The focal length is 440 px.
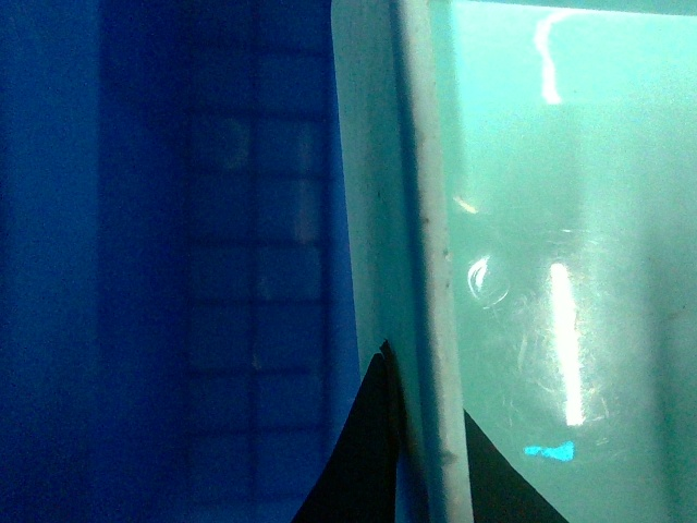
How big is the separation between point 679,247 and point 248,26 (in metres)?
0.23

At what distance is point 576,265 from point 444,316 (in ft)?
0.43

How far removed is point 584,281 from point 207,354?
0.594 feet

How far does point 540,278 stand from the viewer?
0.17 m

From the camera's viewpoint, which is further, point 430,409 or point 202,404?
point 202,404

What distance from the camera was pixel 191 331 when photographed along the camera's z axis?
23.3 cm

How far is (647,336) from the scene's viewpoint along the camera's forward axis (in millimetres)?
177

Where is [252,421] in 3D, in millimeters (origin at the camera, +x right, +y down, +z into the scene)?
(-56, 77, 227)

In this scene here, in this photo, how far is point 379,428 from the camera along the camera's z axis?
7.2 cm

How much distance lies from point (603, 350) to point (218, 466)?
0.651 ft

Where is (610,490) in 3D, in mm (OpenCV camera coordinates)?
(96, 84, 168)

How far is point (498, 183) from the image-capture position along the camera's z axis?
168 mm

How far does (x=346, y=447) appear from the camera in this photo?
6.9cm

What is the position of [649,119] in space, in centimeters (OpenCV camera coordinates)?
(11.7, -6.2, 17.8)

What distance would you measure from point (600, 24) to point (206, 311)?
21.8 centimetres

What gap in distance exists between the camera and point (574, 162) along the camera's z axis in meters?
0.17

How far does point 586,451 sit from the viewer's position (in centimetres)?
16.7

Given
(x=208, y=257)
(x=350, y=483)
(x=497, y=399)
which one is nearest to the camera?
(x=350, y=483)

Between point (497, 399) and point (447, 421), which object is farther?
point (497, 399)

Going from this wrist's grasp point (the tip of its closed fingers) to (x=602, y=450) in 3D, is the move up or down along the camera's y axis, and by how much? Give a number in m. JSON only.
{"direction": "down", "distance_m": 0.046}

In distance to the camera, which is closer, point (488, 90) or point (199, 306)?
point (488, 90)

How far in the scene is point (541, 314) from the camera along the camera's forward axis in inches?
6.62

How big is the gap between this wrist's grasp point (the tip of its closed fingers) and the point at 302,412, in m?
0.15

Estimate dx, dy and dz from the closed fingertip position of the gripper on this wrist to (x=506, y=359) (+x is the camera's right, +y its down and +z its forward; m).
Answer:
(0.046, 0.009, 0.063)

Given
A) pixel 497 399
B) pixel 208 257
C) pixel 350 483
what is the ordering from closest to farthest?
pixel 350 483, pixel 497 399, pixel 208 257

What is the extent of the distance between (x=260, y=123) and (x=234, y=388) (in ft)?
0.45

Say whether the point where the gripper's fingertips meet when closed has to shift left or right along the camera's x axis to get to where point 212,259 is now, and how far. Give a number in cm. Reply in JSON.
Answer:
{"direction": "left", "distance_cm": 8.3}
